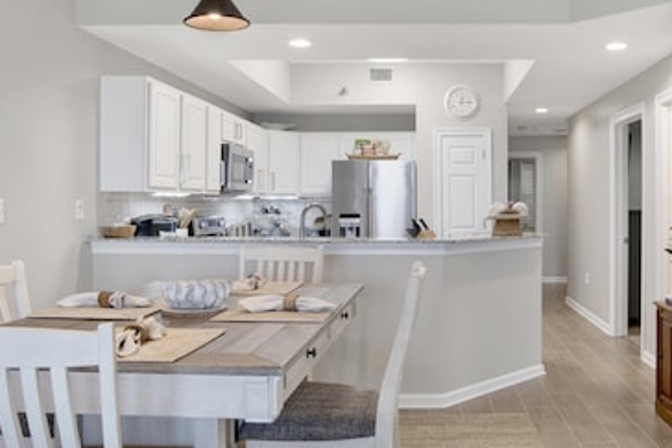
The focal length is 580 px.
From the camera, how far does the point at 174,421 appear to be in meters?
1.95

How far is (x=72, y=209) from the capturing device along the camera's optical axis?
3790mm

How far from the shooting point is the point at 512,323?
3.94 metres

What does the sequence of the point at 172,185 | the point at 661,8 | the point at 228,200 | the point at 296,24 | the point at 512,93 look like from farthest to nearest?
the point at 228,200, the point at 512,93, the point at 172,185, the point at 296,24, the point at 661,8

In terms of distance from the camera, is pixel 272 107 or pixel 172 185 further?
pixel 272 107

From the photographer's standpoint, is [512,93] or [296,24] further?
[512,93]

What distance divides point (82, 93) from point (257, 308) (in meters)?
2.36

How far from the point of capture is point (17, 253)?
3.32 meters

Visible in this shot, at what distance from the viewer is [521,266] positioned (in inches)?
158

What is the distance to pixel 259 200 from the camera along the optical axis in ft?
22.6

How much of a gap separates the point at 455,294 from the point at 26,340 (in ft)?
8.77

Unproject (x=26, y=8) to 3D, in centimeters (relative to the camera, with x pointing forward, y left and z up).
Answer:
(333, 158, 114)

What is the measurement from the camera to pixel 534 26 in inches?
128

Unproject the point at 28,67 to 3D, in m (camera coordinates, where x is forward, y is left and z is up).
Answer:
(3.38, 1.59, 0.84)

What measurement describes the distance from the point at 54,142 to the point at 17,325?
179cm

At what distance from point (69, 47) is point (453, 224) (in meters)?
3.73

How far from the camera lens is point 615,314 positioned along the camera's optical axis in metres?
5.25

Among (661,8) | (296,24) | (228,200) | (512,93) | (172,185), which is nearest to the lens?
(661,8)

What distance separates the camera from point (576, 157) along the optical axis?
6606mm

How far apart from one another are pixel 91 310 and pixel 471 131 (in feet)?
14.5

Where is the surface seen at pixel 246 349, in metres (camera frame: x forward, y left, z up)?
(1.66, 0.23, -0.34)

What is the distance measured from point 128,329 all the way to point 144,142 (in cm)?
245

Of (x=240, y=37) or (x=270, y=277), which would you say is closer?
(x=270, y=277)
